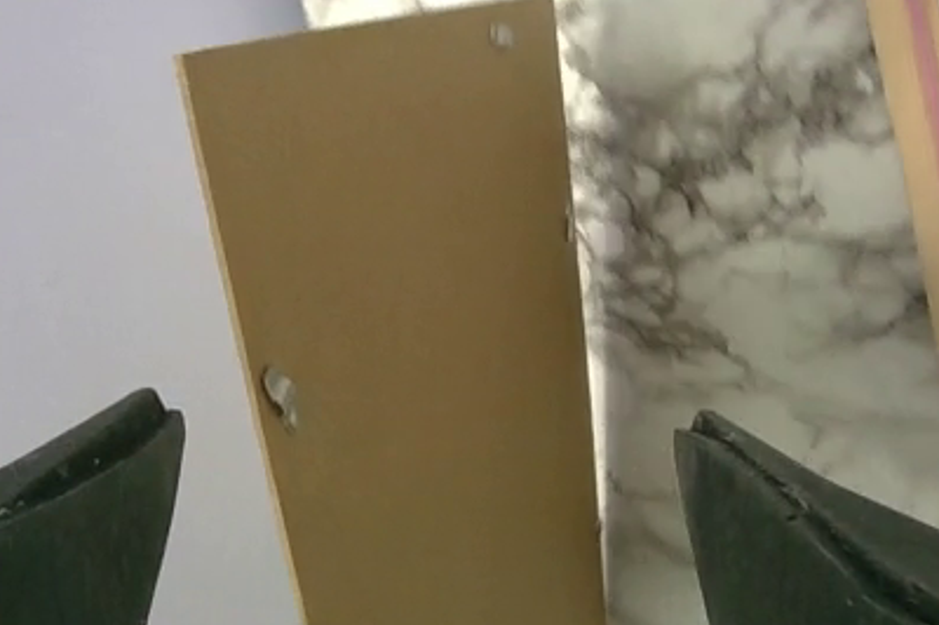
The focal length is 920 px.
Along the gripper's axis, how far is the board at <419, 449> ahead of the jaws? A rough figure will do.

9 centimetres.

